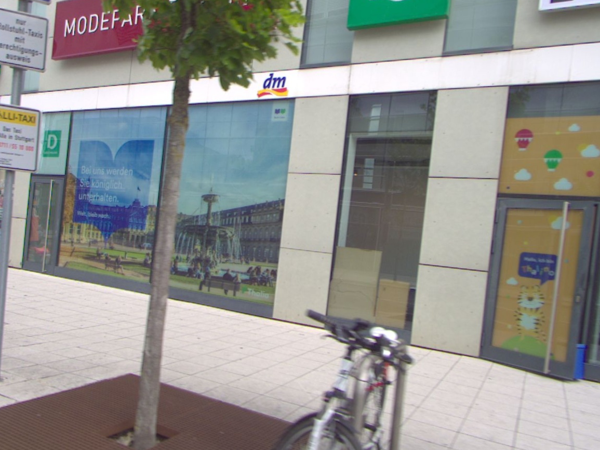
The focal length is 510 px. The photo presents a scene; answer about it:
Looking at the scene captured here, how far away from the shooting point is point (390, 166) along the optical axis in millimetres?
10742

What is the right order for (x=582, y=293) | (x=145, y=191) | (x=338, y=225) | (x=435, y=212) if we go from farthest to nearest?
(x=145, y=191) > (x=338, y=225) > (x=435, y=212) > (x=582, y=293)

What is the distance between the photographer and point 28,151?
399 cm

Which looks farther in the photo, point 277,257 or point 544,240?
point 277,257

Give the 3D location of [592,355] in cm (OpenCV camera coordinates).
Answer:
(366, 159, 682)

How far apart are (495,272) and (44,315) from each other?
6.43 meters

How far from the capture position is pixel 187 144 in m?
3.42

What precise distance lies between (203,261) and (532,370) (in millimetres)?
5541

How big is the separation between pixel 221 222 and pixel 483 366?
16.1 ft

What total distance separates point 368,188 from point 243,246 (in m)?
3.37

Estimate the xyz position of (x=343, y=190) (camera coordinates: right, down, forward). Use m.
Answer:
(0.67, -0.52, 8.48)

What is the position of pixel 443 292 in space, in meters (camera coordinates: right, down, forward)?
(2.02, 0.93, 7.54)

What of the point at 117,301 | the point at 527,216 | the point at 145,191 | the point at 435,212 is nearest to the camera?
the point at 527,216

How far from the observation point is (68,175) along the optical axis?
11.2 m

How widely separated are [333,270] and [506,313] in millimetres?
2557

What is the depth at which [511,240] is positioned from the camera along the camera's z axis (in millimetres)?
7250

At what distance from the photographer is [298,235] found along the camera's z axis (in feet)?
28.2

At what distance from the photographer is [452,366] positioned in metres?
6.70

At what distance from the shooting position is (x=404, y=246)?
10712mm

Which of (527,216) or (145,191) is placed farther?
(145,191)

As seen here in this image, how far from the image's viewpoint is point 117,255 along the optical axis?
10.4 m

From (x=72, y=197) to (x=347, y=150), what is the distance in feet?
21.2

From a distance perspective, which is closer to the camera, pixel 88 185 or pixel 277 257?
pixel 277 257
